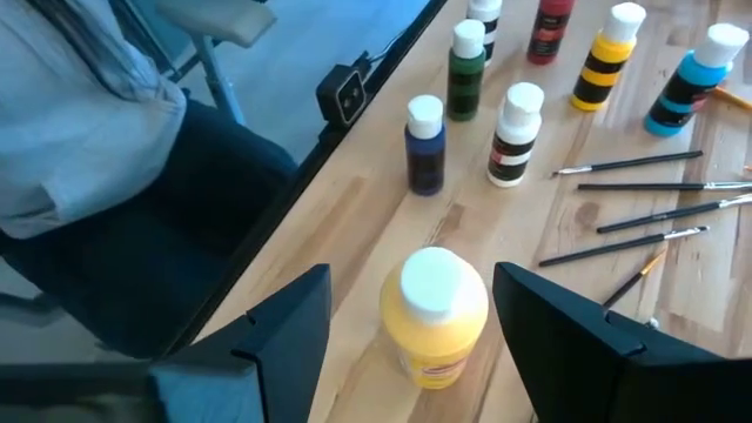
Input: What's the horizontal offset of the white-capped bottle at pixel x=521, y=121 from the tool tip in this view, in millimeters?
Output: Approximately 93 millimeters right.
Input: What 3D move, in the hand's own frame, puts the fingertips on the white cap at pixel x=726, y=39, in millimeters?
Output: The gripper should go 250 millimeters right, 77 millimeters up and 221 millimeters forward.
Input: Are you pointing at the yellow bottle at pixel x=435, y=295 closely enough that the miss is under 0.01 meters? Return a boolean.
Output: False
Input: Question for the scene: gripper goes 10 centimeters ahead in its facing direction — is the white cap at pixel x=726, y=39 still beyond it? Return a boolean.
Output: True
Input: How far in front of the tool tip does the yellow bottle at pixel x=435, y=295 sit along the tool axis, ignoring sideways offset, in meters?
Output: 0.030 meters forward.
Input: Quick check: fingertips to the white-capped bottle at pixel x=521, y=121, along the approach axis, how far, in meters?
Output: Looks like 0.197 meters.
